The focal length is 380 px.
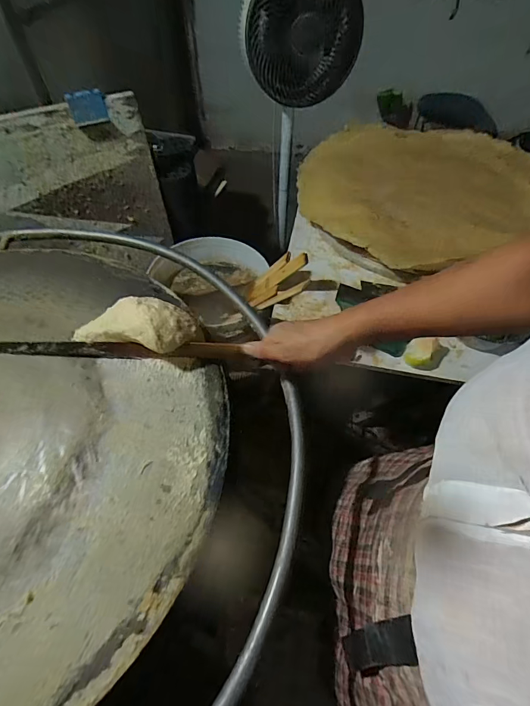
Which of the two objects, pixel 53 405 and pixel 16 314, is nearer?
pixel 53 405

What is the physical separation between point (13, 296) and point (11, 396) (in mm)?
179

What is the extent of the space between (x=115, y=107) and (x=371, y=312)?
2.358 feet

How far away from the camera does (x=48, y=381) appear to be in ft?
1.583

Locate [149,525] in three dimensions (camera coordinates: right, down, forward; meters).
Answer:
(-0.122, 0.183, 0.397)

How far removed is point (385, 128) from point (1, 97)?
3.713 ft

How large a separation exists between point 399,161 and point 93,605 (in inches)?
47.19

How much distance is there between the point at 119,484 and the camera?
0.418 meters

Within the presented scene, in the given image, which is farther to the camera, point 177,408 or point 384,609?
point 177,408

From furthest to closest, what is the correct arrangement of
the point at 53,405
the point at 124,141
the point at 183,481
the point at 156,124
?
the point at 156,124 > the point at 124,141 > the point at 53,405 > the point at 183,481

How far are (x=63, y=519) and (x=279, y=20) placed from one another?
1074mm

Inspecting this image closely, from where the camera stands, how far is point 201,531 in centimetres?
39.4

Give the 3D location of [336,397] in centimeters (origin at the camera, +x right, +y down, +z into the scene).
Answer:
(25.2, 15.8, 132.0)

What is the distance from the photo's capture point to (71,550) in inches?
14.95

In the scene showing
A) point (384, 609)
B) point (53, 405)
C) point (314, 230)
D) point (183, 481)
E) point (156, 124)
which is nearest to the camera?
point (384, 609)

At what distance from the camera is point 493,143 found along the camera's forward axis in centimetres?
107.3

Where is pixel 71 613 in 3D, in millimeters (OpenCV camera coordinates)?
(-182, 245, 352)

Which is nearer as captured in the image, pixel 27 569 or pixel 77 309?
pixel 27 569

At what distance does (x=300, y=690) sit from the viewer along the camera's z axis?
39.07 inches

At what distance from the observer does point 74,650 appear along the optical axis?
33.8 centimetres

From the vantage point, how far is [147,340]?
18.02 inches

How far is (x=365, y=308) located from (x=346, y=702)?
51.3 centimetres

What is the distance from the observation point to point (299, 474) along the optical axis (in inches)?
17.35
